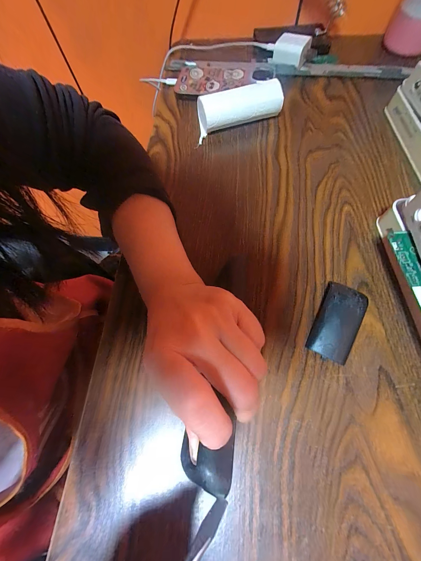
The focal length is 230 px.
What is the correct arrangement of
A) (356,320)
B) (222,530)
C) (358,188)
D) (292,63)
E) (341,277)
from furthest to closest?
(292,63) > (358,188) > (341,277) > (356,320) > (222,530)

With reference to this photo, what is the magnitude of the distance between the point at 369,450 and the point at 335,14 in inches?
21.05

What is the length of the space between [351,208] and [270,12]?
60.3 cm

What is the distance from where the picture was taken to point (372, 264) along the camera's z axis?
0.742ft

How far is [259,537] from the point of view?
0.506ft

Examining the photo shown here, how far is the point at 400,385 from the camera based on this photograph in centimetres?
18.5

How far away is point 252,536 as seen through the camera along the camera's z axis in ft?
0.507

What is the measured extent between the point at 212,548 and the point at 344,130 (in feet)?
1.414

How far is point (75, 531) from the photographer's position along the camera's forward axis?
16.0 centimetres

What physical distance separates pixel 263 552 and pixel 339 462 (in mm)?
77

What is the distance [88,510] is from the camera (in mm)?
164

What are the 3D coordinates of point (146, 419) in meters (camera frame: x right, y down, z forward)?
(-0.051, 0.112, 0.185)

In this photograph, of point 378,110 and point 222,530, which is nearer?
point 222,530

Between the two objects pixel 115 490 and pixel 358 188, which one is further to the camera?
pixel 358 188

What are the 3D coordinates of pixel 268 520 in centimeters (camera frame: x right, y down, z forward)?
(3.9, 16.4, 15.7)

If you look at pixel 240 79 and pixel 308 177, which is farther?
pixel 240 79

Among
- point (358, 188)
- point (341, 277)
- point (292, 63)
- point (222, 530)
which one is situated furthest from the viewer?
point (292, 63)

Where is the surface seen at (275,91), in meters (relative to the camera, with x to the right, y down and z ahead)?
(0.079, -0.230, 0.281)

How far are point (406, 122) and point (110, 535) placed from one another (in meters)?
0.484

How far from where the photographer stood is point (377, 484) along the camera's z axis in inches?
6.35

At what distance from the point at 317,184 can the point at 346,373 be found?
0.664 ft

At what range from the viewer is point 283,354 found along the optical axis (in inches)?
7.89

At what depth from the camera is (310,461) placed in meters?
0.169
